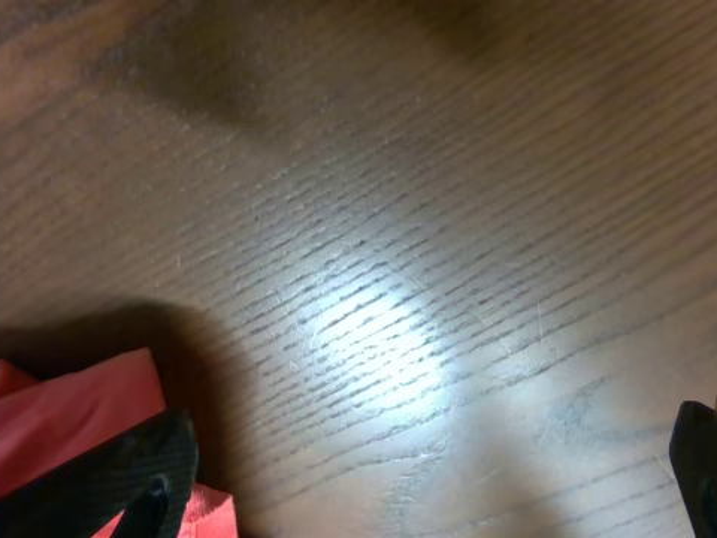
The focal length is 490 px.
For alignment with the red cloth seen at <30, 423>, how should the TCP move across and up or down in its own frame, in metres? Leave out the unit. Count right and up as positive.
[-0.124, -0.035]
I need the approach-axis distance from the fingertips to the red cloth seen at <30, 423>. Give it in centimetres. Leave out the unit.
4.3
